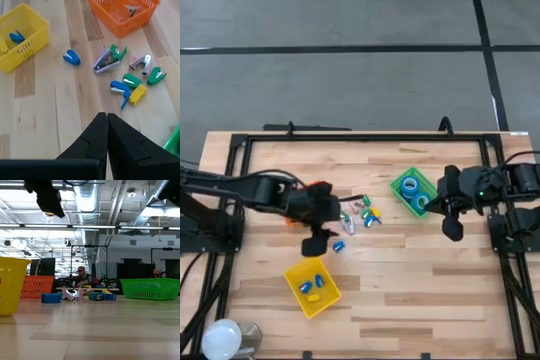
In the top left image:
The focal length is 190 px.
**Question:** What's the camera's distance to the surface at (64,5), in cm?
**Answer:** 52.8

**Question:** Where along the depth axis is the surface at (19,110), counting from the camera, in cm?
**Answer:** 39.3

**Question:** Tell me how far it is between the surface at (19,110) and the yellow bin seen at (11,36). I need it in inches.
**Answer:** 7.6

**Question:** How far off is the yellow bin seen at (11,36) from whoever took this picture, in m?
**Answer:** 0.467

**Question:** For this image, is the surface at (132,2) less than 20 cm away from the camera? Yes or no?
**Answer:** No.

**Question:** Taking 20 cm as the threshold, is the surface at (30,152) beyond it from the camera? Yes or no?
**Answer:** Yes.

